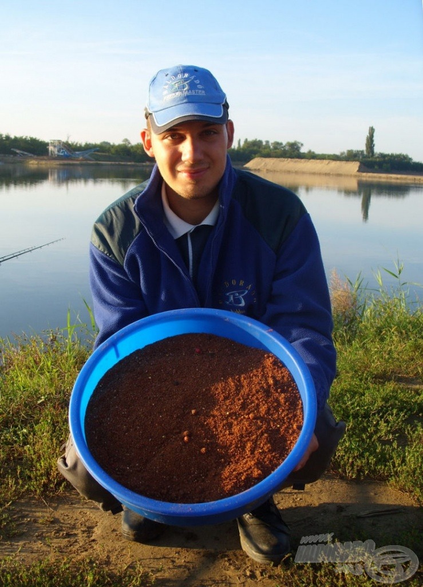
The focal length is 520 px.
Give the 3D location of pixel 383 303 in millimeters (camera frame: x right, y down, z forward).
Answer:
(1408, 82, 4277)

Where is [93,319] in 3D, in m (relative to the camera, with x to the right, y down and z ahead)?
(-0.86, 0.18, 3.78)

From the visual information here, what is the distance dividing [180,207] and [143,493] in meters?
1.03

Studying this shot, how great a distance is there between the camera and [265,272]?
178cm

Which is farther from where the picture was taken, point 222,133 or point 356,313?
point 356,313

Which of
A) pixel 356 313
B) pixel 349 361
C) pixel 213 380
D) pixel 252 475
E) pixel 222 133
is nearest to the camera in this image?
pixel 252 475

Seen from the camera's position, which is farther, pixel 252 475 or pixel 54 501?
pixel 54 501

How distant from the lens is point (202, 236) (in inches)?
72.7

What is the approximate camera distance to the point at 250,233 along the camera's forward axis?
1.80 meters

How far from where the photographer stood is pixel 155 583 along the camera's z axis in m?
1.45

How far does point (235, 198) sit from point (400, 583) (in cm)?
127

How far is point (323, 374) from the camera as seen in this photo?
1534mm

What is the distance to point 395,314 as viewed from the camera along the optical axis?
3.86 m

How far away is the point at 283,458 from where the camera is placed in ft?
4.23

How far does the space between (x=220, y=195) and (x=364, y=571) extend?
1222mm

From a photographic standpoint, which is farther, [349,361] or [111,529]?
[349,361]

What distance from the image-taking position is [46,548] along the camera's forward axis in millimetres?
1571

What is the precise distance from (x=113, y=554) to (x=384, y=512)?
0.87m

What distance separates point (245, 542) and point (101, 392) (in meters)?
0.62

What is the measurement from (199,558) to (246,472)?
0.47 metres

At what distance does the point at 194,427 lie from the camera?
1.38m

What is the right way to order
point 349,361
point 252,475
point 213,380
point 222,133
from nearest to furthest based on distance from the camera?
point 252,475
point 213,380
point 222,133
point 349,361

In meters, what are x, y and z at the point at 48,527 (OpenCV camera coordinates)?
(-0.52, 0.74, 1.67)
